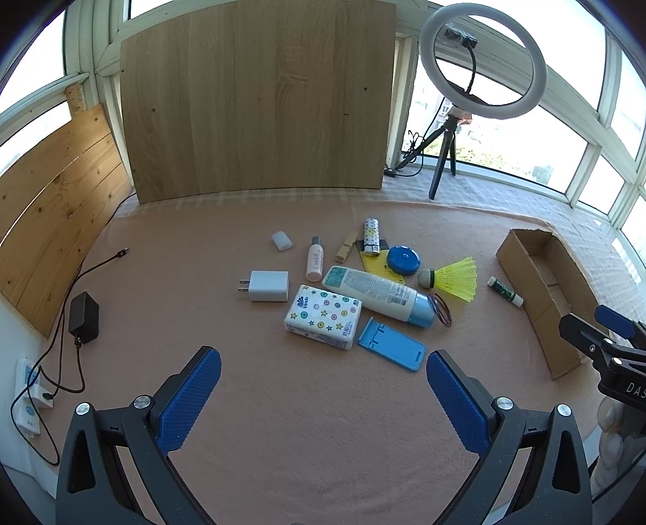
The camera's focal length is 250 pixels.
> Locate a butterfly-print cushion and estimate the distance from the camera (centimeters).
Not found.
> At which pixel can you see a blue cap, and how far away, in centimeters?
x=422, y=311, 27.3 cm
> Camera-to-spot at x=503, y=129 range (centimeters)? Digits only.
50.9
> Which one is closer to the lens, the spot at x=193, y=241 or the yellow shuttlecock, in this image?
yellow shuttlecock
